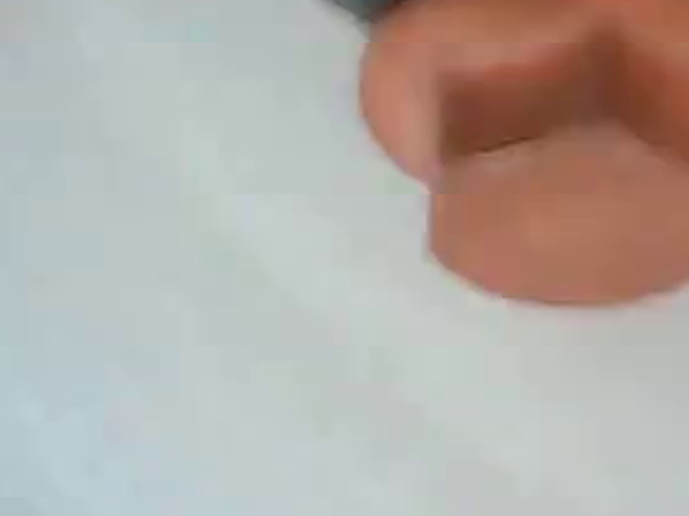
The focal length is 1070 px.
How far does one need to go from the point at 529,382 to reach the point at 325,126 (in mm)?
47

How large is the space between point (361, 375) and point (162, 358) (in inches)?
1.13

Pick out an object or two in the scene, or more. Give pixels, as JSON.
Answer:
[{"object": "copper bolt", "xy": [578, 138]}]

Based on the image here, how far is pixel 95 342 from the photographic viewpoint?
151 mm

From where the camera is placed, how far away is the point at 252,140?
141 millimetres

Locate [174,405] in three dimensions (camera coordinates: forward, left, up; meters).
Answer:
(0.155, 0.025, -0.022)

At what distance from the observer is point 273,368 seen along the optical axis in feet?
0.500

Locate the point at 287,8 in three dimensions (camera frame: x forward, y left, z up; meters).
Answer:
(0.135, 0.007, 0.032)

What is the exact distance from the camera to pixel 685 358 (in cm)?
15.1

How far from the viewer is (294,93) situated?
139mm

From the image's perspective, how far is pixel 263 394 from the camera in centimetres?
15.4

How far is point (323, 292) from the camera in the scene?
14.8cm

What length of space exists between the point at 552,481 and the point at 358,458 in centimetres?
2.9

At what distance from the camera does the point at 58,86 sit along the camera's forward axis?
0.456 ft
